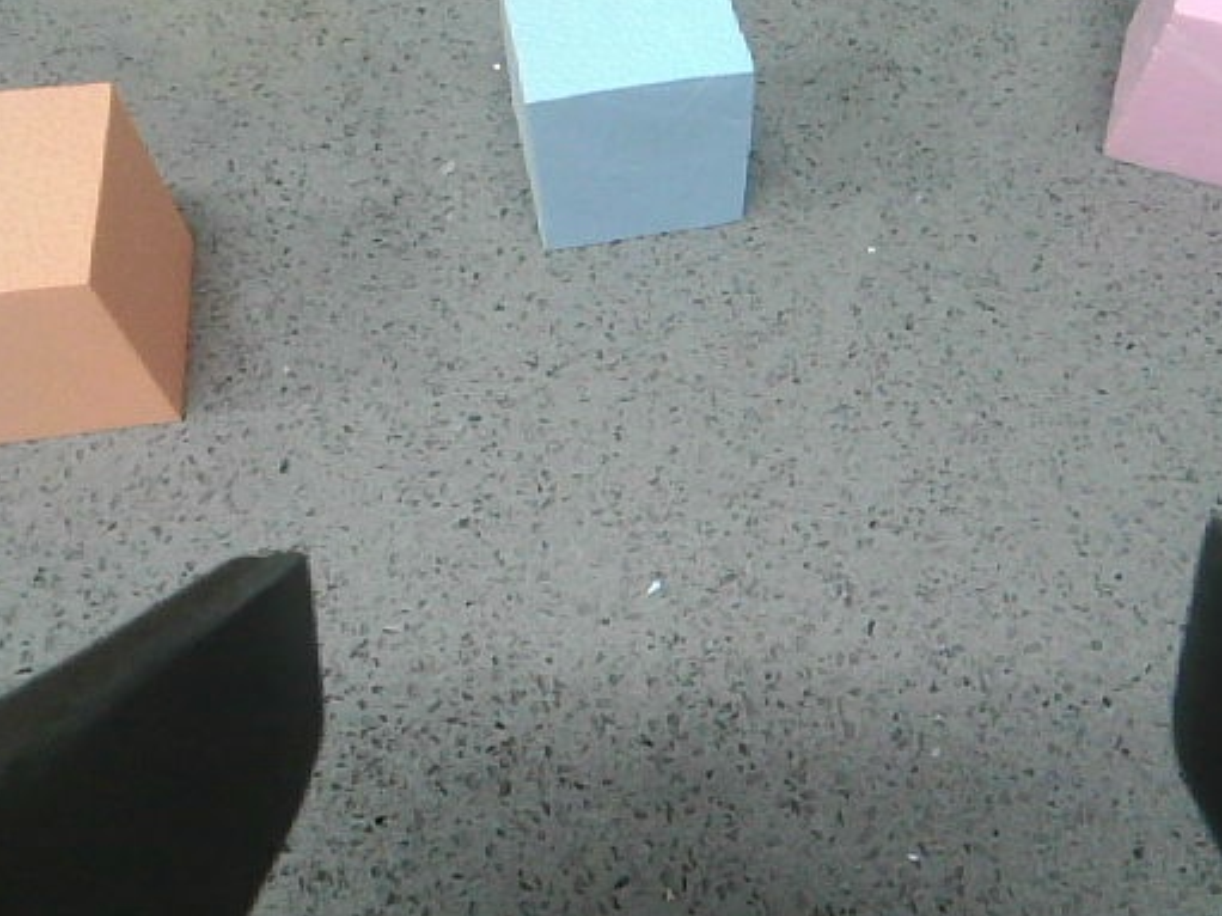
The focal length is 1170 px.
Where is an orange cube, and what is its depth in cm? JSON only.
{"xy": [84, 233], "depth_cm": 25.8}
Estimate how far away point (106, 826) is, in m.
0.071
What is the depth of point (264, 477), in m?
0.296
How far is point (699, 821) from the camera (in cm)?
25.9
